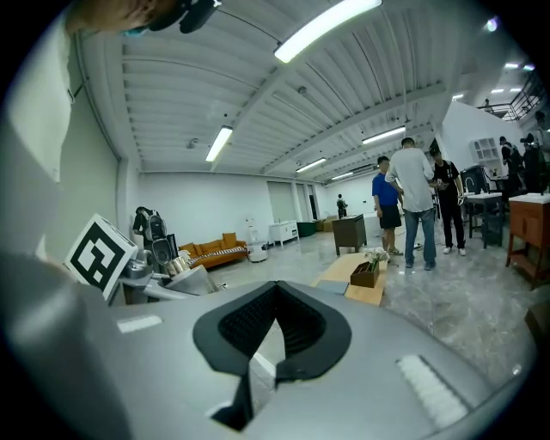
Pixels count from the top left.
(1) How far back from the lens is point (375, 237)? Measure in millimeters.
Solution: ~2905 mm
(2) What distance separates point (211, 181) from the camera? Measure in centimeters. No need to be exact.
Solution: ~355 cm
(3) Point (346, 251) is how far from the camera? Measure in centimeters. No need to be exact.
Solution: ~258 cm
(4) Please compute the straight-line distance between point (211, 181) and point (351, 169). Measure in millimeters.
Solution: ~5456 mm
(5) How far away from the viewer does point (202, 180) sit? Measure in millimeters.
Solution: ~3392 mm
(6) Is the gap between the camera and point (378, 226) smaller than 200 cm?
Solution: no
